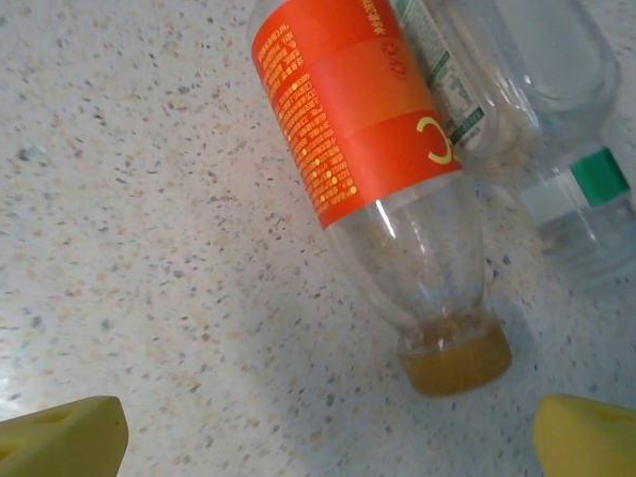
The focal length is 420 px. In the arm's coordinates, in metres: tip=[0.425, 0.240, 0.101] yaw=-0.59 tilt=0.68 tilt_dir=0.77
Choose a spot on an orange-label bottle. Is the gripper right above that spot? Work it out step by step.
Orange-label bottle: pixel (354, 106)
Where the gripper would land: (293, 383)
Offset right in the image ≈ 0.013 m
Offset up in the image ≈ 0.093 m
Image right, in the arm's axes = (cos(yaw), sin(yaw)) = (cos(-0.59), sin(-0.59)) = (0.831, -0.556)
Image up, in the arm's axes = (-sin(yaw), cos(yaw)) = (0.556, 0.831)
Move = offset right * image right + offset up * image up = 0.013 * (0.831, -0.556) + 0.093 * (0.556, 0.831) = (0.063, 0.070) m
Target = tip + move = (0.425, 0.240) + (0.063, 0.070) = (0.488, 0.310) m
Length of the move = sqrt(0.063^2 + 0.070^2) = 0.094 m
Lined up (within 0.02 m)? 0.094 >= 0.02, so no
